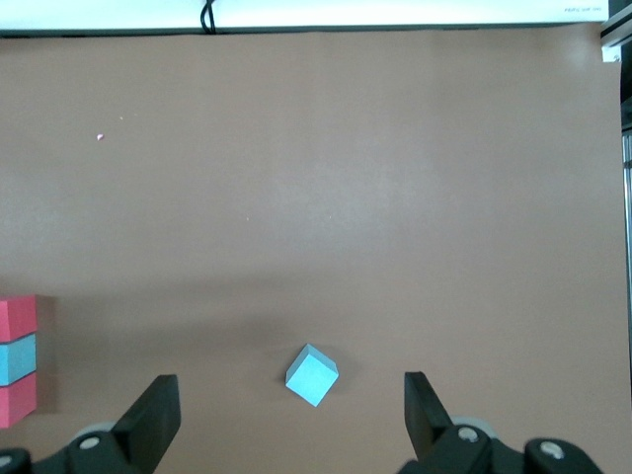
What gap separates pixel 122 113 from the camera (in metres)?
0.618

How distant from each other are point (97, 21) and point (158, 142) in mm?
213

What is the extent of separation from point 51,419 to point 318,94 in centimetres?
69.0

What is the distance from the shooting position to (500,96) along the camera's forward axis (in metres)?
0.654

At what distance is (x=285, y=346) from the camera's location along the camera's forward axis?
638mm

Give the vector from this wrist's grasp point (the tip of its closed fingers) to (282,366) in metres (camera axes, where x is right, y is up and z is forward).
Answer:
(-0.049, -0.155, 0.474)

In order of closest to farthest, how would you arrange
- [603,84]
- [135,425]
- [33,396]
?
[135,425], [33,396], [603,84]

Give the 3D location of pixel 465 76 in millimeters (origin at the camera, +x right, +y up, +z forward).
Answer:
(252, 278, 650)

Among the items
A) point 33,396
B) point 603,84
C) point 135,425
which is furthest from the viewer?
point 603,84

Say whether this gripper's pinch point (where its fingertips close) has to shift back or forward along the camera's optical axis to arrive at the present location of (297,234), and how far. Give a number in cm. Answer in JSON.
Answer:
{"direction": "forward", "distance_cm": 47.3}

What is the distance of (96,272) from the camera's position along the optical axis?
0.619 m

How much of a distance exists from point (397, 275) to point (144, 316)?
42.5cm

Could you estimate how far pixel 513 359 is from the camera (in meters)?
0.662

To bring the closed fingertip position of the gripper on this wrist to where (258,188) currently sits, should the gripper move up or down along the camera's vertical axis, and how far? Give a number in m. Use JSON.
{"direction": "up", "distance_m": 0.143}

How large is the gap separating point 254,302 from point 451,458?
0.561 m

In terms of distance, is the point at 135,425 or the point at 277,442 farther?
the point at 277,442

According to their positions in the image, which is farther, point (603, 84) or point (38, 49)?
point (603, 84)

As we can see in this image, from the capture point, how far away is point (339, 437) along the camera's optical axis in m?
0.645

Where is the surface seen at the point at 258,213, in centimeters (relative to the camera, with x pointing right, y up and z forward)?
(-10.0, 4.1, 63.3)

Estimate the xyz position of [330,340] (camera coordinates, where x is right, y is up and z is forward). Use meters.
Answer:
(0.020, -0.171, 0.642)

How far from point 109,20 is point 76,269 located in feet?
1.326

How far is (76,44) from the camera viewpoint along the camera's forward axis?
0.612 metres

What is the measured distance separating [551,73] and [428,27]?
23.1cm

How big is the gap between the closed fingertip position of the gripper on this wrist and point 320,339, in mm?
490

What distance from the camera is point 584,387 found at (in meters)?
0.669

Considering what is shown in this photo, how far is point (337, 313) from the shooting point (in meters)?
0.643
